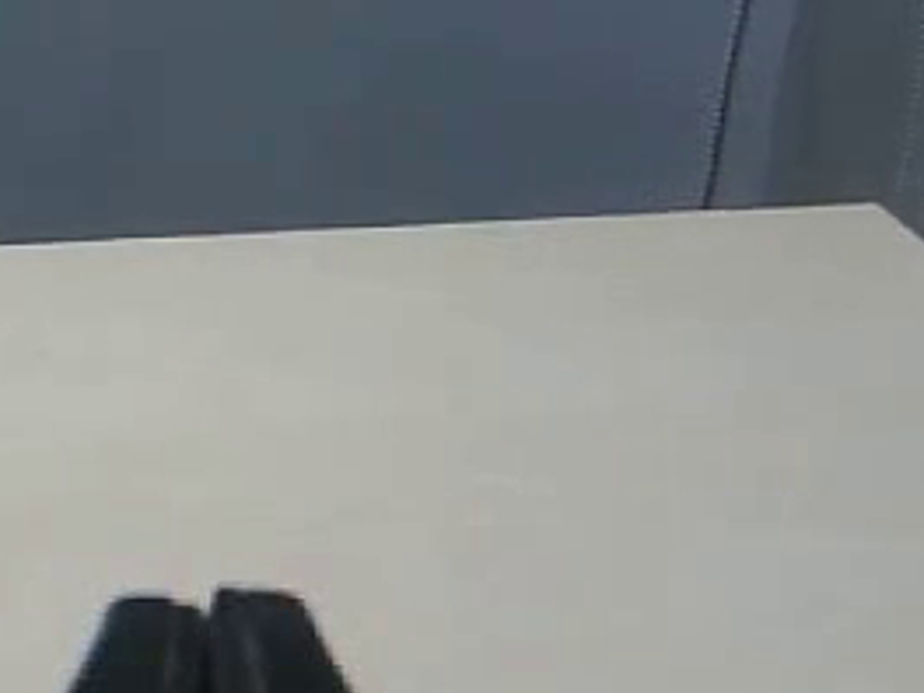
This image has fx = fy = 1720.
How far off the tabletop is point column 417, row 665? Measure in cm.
It's 0.0 centimetres up.
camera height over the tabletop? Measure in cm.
The camera is at 29.2 centimetres.
